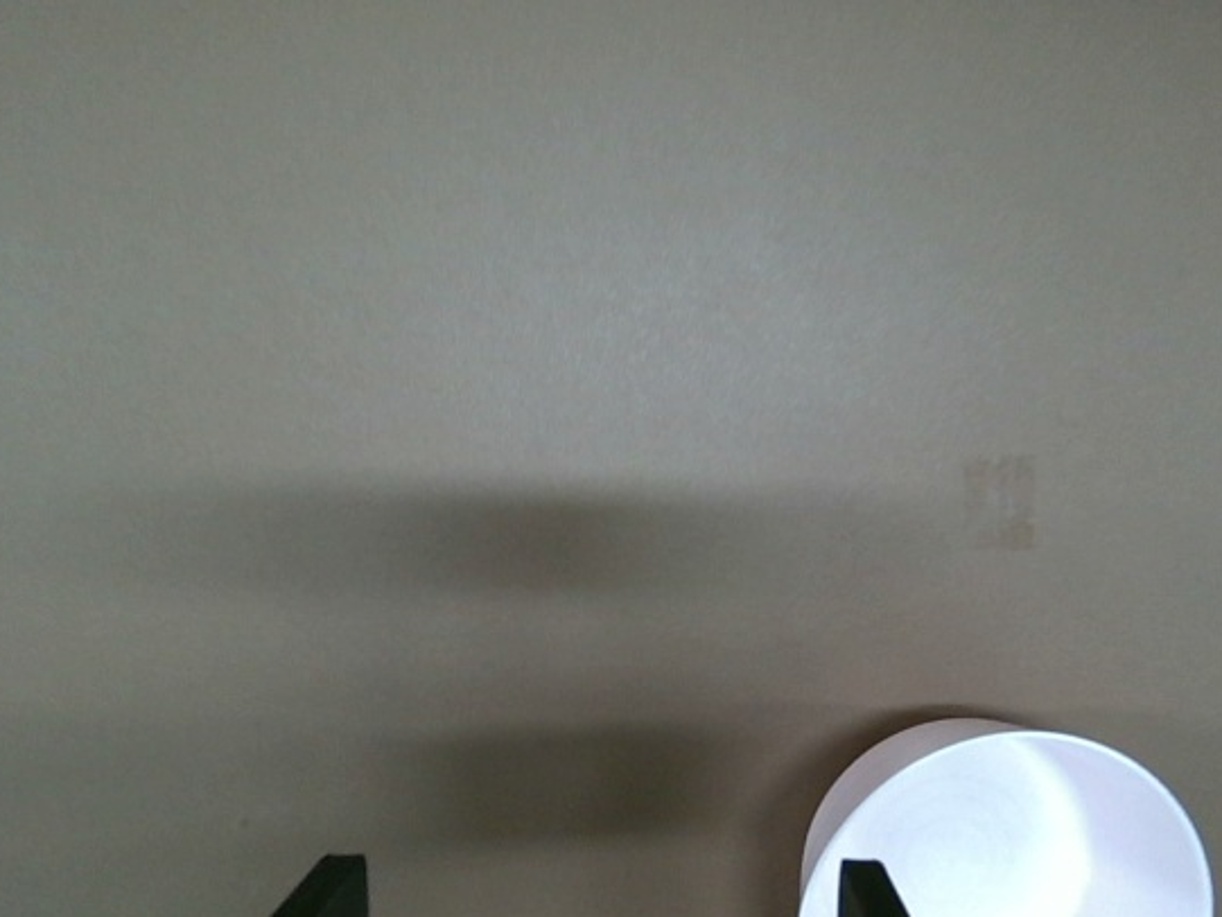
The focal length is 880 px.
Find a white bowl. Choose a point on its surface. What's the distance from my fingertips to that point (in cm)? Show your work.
Where the fingertips would meet: pixel (604, 882), depth ~ 16.4 cm
White bowl: pixel (1046, 863), depth ~ 28.5 cm
Ahead = object depth - fingertip depth = 28.5 - 16.4 = 12.1 cm
Right of the fingertips ~ 13.7 cm
Down from the fingertips ~ 4.0 cm
Total distance = sqrt(ahead**2 + right**2 + down**2) = sqrt(12.1**2 + 13.7**2 + 4.0**2) = 18.7 cm
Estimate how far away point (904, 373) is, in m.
0.257
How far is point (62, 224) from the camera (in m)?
0.236
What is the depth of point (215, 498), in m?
0.250
